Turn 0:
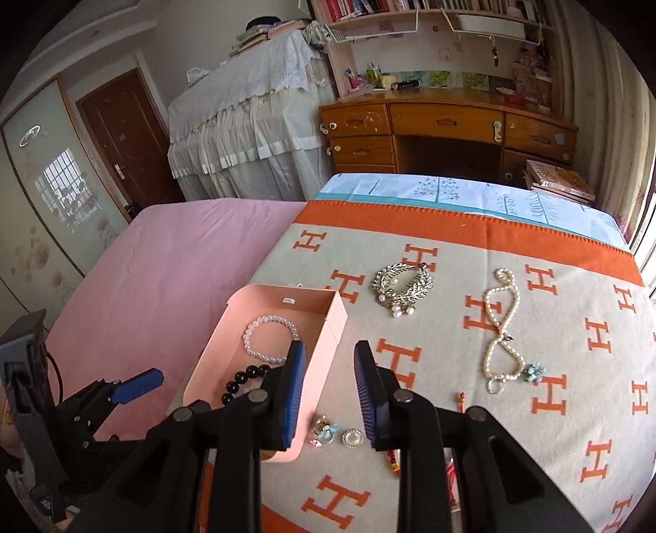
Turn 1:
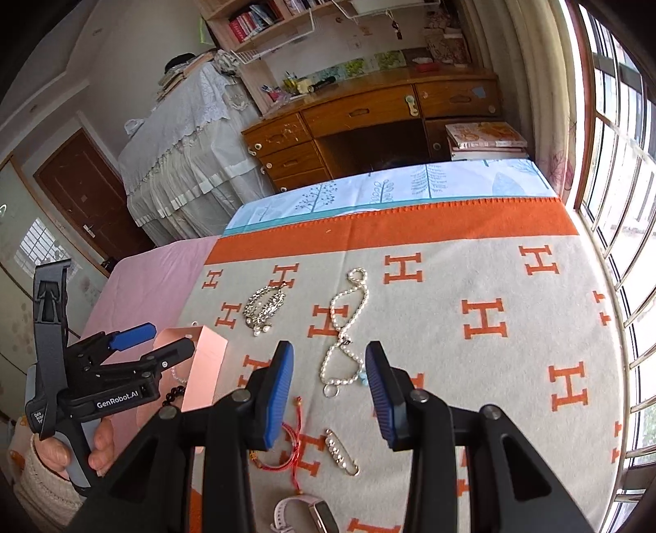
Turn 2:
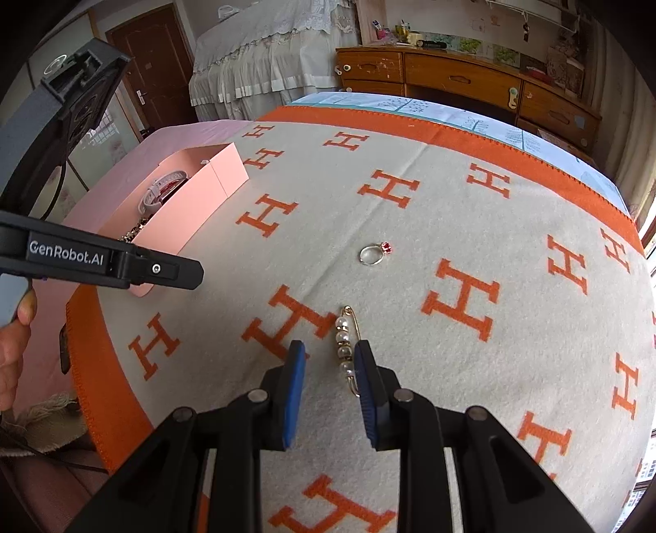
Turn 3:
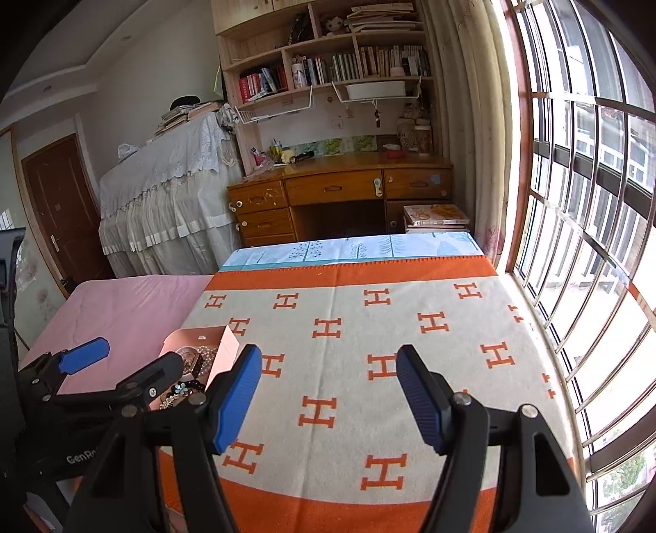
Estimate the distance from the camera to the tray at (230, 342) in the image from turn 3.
37.7 centimetres
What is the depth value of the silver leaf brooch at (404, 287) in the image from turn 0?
29.0 centimetres
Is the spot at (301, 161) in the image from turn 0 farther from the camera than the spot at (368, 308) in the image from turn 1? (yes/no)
Yes
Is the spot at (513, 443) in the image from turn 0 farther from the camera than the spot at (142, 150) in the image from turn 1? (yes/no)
No
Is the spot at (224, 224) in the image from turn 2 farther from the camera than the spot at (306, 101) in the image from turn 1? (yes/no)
No
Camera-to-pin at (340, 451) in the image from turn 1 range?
19.3 centimetres
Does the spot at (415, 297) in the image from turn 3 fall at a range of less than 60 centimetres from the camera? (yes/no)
Yes
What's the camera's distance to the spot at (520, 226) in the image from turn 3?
78.6 centimetres
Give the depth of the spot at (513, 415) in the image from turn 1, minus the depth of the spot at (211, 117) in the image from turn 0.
-111.7 centimetres
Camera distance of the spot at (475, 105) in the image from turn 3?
55.6 centimetres
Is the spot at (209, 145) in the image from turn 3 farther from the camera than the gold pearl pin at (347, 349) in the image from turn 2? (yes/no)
Yes
